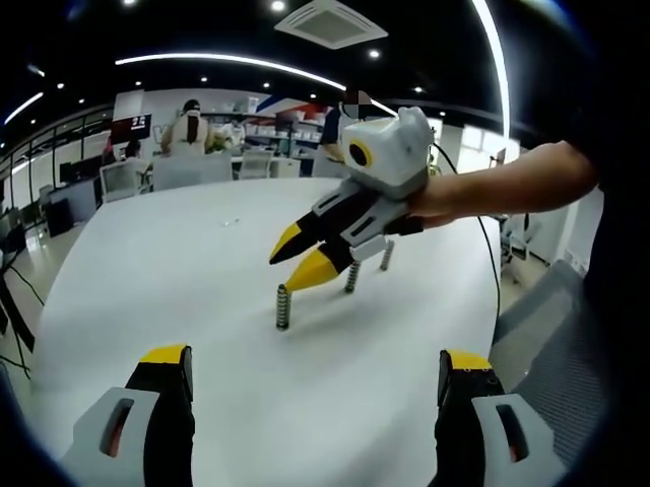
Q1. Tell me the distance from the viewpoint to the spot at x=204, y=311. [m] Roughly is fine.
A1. 0.23m

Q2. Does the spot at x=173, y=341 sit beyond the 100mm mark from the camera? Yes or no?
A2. yes

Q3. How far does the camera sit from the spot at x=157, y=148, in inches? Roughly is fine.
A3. 118in

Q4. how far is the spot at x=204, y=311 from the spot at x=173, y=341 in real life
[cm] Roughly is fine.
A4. 6cm

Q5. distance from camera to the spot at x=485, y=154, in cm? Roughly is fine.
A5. 349cm

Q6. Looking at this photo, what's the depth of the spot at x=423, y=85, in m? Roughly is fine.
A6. 3.20m

